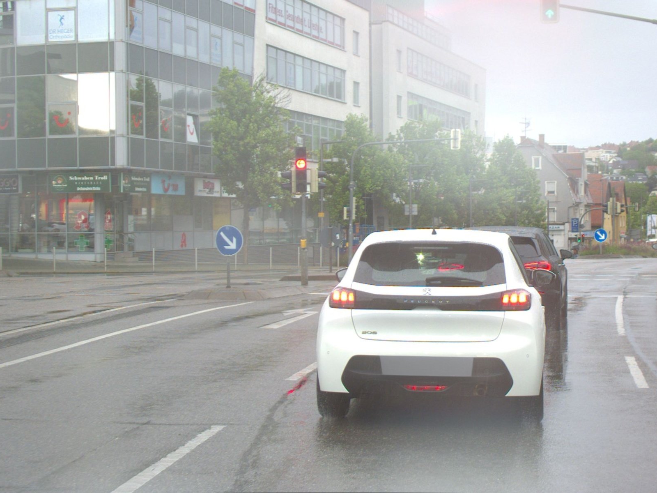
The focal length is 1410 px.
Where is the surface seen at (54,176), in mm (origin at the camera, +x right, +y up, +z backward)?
(-13219, 3334, -67819)

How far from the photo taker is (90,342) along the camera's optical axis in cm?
1681

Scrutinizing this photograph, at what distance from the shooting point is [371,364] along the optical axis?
9.94m

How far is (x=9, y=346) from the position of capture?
16229 mm

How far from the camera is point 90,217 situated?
66063mm

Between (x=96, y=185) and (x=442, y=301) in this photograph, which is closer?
(x=442, y=301)

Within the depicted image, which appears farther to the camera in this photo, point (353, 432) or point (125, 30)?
point (125, 30)

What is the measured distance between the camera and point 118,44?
210 feet

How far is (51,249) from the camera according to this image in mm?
66875

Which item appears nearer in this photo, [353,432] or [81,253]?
[353,432]

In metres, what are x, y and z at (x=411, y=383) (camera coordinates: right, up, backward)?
(0.58, -0.96, -9.85)

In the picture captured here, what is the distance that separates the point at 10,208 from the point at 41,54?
16265 mm

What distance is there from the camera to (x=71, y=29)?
64437 mm

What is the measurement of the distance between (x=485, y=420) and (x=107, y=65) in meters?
55.6

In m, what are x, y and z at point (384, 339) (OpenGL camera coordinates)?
(0.40, -0.66, -9.99)

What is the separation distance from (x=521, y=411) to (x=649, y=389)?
3297mm

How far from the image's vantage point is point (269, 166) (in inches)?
2704

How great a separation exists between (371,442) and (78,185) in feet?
185

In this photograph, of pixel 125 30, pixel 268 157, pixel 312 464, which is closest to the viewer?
pixel 312 464

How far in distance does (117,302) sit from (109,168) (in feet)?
137

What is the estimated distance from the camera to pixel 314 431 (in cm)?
1000

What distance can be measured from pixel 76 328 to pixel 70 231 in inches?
1907

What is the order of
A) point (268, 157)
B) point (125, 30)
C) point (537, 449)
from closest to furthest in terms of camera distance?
point (537, 449)
point (125, 30)
point (268, 157)
